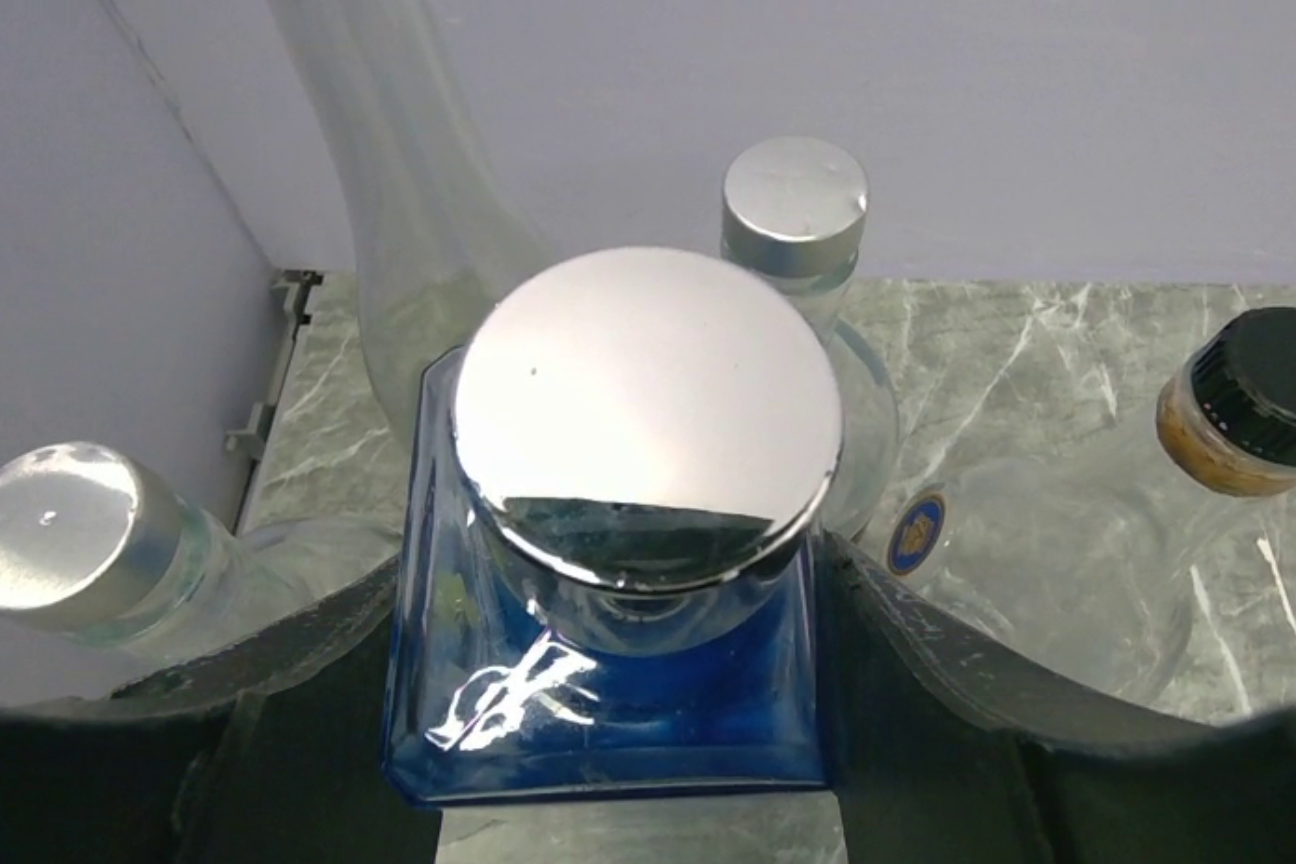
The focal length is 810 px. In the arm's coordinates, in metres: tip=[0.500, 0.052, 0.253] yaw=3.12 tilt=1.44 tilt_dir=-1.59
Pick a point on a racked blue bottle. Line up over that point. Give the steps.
Racked blue bottle: at (632, 436)
Going straight down, the gripper lands at: (654, 546)
Error right in the picture ~ 0.001 m
Error up in the picture ~ -0.018 m, ignoring height (the point only appears above the landing spot because of the viewpoint)
Picture right, in the arm's axes = (cos(yaw), sin(yaw)) = (cos(3.12), sin(3.12)) = (-1.000, 0.022)
Picture up, in the arm's axes = (-sin(yaw), cos(yaw)) = (-0.022, -1.000)
Move = error right * picture right + error up * picture up = 0.001 * (-1.000, 0.022) + (-0.018) * (-0.022, -1.000) = (-0.001, 0.018) m
Target = tip + move = (0.500, 0.052) + (-0.001, 0.018) = (0.499, 0.070) m
Distance to move = sqrt((-0.001)**2 + 0.018**2) = 0.018 m
Lined up already (within 0.02 m)? 0.018 < 0.02, so yes
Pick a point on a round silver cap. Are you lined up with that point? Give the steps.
Round silver cap: at (66, 540)
Going straight down, the gripper lands at: (654, 546)
Error right in the picture ~ -0.101 m
Error up in the picture ~ -0.005 m
Picture right, in the arm's axes = (cos(yaw), sin(yaw)) = (cos(3.12), sin(3.12)) = (-1.000, 0.022)
Picture up, in the arm's axes = (-sin(yaw), cos(yaw)) = (-0.022, -1.000)
Move = error right * picture right + error up * picture up = -0.101 * (-1.000, 0.022) + (-0.005) * (-0.022, -1.000) = (0.101, 0.003) m
Target = tip + move = (0.500, 0.052) + (0.101, 0.003) = (0.601, 0.055) m
Distance to move = sqrt(0.101**2 + 0.003**2) = 0.101 m
Lined up (within 0.02 m)? 0.101 >= 0.02, so no
